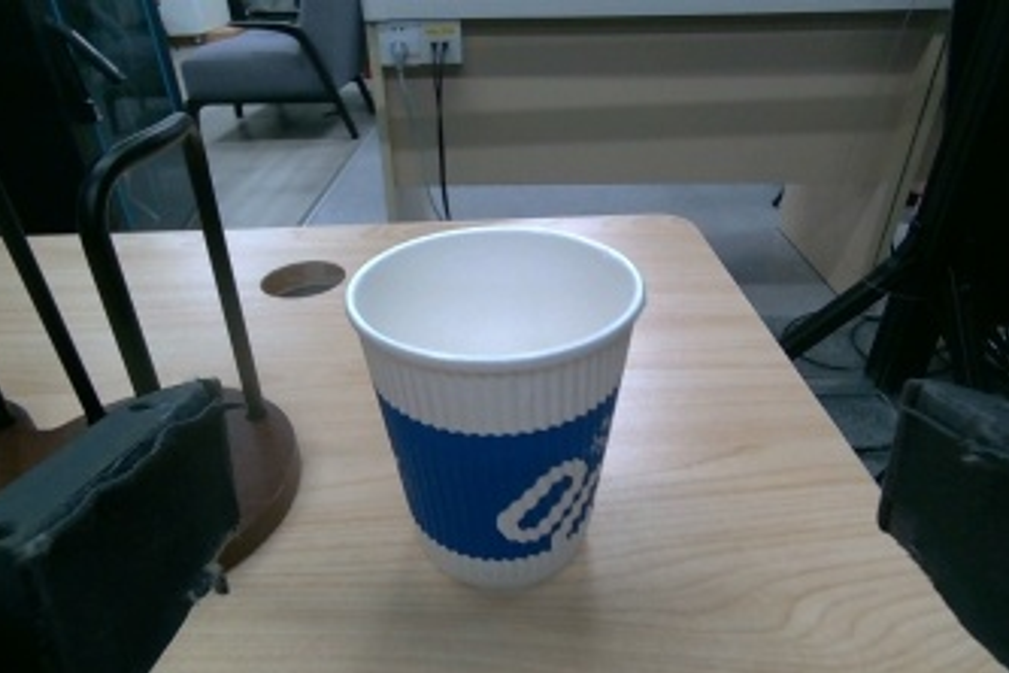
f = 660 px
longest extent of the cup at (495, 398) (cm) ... 10.6
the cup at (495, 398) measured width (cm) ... 6.6
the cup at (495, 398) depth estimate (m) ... 0.154
